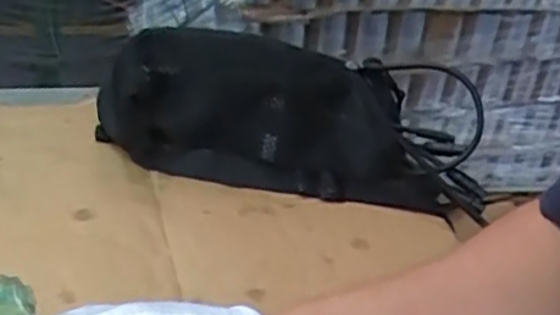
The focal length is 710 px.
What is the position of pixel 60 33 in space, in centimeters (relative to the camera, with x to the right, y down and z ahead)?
(-34.4, -19.4, 110.7)

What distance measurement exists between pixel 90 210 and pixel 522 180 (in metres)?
1.80

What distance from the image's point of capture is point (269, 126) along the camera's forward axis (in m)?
0.53

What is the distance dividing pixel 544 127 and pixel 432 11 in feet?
1.91

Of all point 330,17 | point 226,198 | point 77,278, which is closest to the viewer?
point 77,278

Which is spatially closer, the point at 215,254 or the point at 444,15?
the point at 215,254

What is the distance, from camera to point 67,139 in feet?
1.88

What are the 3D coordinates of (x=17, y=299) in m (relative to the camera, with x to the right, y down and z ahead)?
(-0.111, 0.060, 0.298)

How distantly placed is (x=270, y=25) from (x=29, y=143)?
1087 millimetres

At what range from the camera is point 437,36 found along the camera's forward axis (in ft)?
5.56

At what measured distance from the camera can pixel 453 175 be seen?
542mm

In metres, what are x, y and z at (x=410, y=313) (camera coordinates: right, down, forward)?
(0.063, 0.075, 0.340)

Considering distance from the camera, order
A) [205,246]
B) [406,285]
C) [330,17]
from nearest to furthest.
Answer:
[406,285] < [205,246] < [330,17]

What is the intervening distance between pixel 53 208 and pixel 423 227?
0.26 meters

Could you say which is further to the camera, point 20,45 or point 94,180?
point 20,45

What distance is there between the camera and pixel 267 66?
536 mm

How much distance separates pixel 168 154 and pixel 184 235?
9.5 cm

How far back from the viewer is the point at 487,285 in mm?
369

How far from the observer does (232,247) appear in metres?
0.46

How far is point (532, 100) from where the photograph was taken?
197.0 centimetres

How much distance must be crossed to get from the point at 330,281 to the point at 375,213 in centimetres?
8.9

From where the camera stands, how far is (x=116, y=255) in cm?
44.0

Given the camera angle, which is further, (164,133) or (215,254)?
(164,133)
